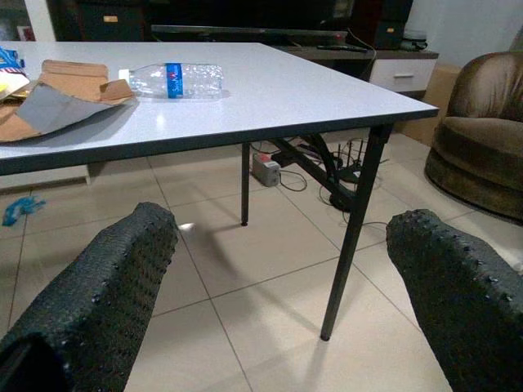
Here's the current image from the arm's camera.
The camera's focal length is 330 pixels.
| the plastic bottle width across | 2 inches |
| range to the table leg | 29 inches |
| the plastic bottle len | 6 inches |
